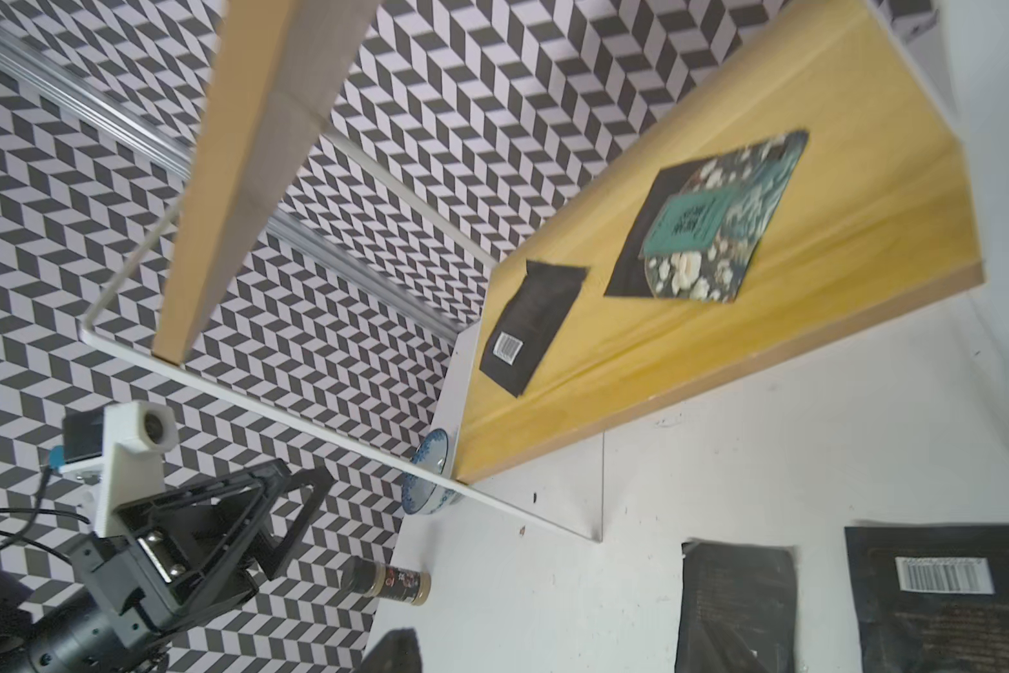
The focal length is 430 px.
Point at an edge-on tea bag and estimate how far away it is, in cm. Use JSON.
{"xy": [531, 318], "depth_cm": 28.4}
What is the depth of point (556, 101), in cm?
48.1
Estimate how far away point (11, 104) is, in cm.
54.3
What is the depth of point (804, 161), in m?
0.173
